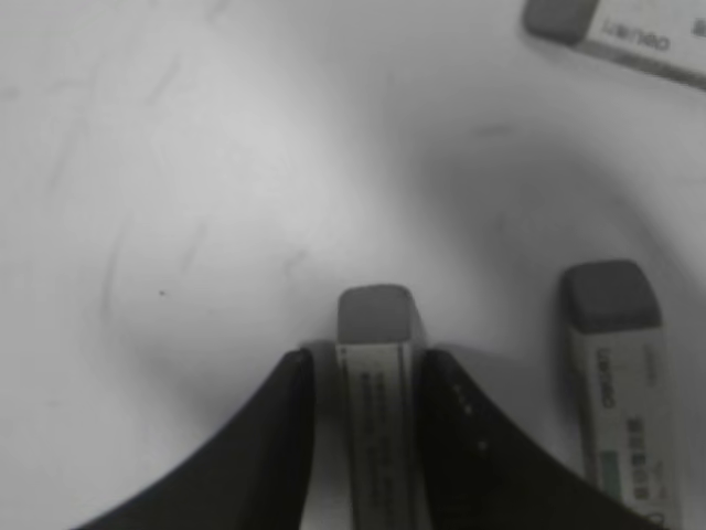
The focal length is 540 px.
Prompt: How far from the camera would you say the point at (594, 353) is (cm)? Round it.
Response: 11 cm

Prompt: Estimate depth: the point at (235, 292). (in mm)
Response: 119 mm

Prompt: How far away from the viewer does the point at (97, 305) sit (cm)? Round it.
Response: 12 cm

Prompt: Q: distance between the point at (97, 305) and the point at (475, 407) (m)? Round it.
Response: 0.08 m

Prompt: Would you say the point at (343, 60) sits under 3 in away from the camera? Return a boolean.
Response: false

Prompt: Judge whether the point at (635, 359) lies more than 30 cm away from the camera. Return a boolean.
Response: false

